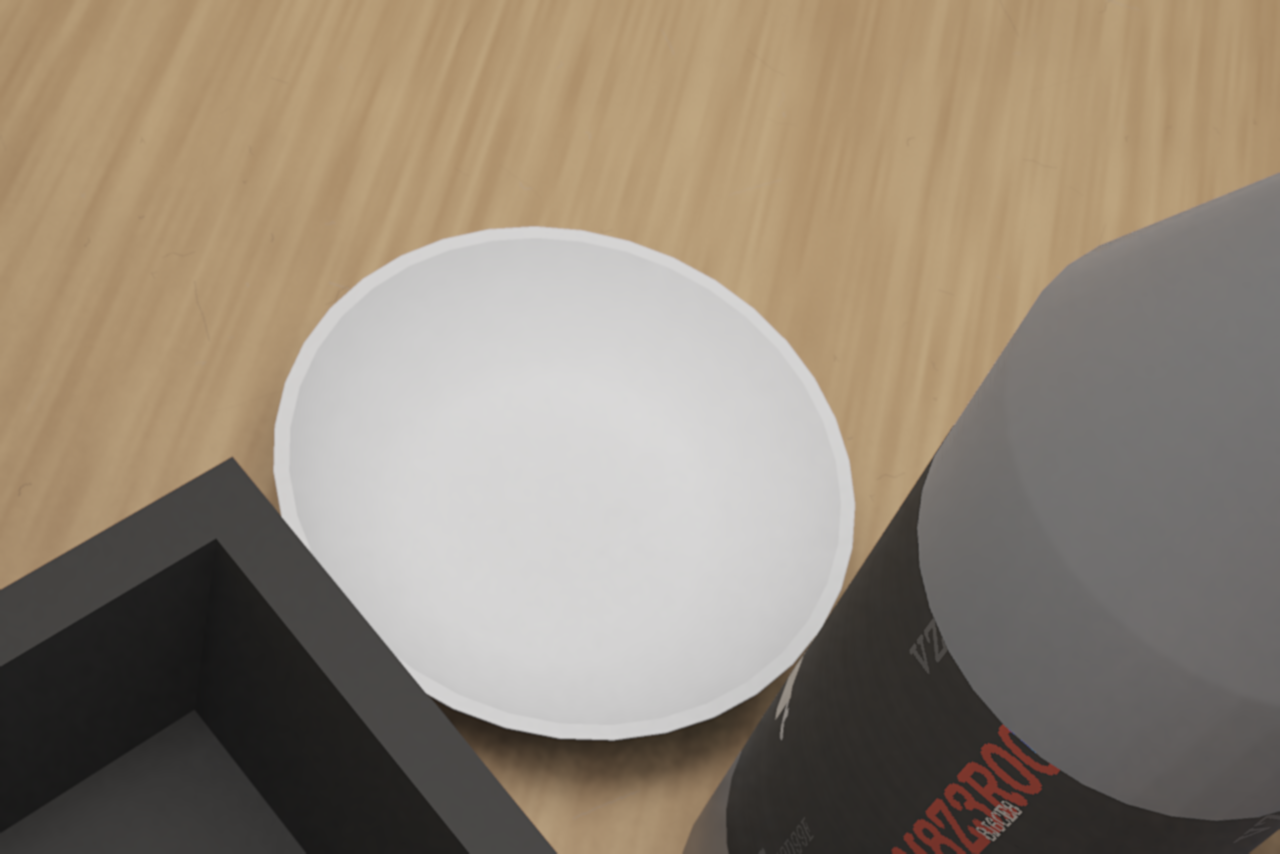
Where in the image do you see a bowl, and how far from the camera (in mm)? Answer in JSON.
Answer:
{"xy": [567, 481], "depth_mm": 482}

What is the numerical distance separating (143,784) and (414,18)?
8.46 inches

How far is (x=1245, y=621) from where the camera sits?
26.7 centimetres

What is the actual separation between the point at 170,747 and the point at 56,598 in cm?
7.5

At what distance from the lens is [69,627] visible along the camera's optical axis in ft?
1.189

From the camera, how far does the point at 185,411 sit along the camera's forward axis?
474 mm

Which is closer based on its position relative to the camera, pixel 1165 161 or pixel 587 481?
pixel 587 481

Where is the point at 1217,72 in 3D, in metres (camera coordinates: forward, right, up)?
(0.602, 0.159, 0.098)

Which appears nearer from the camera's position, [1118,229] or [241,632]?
[241,632]

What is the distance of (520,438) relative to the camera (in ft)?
1.591

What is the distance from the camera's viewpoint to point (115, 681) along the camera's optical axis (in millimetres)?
395

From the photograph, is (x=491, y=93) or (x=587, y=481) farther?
(x=491, y=93)

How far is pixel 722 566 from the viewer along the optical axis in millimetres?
476

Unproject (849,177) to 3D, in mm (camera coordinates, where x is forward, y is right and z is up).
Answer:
(552, 53, 63)

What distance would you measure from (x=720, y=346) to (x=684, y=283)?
0.016 m

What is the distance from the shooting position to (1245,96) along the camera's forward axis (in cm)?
60.0

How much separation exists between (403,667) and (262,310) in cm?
14.5

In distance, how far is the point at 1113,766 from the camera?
29.6 centimetres
